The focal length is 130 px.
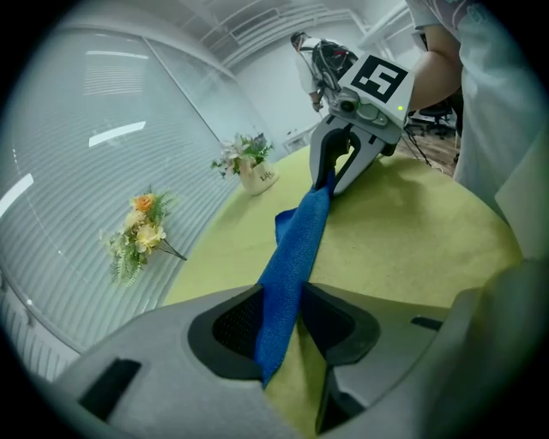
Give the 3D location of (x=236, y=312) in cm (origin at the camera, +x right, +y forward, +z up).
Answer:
(-2.4, 6.2, -5.3)

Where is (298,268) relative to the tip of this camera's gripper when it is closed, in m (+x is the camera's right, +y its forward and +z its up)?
(0.010, 0.001, 0.009)

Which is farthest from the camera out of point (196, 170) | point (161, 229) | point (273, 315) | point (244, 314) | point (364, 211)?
point (196, 170)

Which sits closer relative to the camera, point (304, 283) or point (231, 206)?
point (304, 283)

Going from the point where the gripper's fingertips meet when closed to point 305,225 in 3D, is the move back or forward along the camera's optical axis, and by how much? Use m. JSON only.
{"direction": "forward", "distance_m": 0.021}

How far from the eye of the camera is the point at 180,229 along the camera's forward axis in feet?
1.245

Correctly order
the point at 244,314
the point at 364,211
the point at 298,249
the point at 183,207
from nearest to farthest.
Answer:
the point at 244,314, the point at 298,249, the point at 364,211, the point at 183,207

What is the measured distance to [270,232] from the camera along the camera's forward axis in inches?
8.54

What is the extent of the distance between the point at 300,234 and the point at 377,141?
156 mm

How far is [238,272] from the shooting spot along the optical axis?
186mm

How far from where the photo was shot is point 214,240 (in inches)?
12.85

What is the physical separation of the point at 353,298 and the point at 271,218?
20.2cm

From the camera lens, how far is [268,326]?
0.085 metres

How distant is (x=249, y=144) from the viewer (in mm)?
315

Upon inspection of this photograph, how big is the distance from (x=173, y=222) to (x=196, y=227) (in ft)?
0.280

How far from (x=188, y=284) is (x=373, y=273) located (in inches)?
13.09

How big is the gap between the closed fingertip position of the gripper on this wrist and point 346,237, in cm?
7.7

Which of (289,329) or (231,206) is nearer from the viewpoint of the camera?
(289,329)

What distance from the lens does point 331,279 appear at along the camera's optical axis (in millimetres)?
108

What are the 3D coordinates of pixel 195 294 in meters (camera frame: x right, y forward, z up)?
(-0.157, 0.198, -0.142)

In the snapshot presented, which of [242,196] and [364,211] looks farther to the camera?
[242,196]

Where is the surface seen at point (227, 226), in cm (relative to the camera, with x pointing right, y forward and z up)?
(-14.2, 34.4, -2.1)

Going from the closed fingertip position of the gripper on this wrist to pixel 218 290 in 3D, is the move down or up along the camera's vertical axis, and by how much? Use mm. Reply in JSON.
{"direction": "down", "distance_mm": 58}

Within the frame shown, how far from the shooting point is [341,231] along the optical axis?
142mm

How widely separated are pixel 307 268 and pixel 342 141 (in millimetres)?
191

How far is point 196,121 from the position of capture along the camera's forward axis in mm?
582

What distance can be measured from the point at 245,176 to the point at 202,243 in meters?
0.248
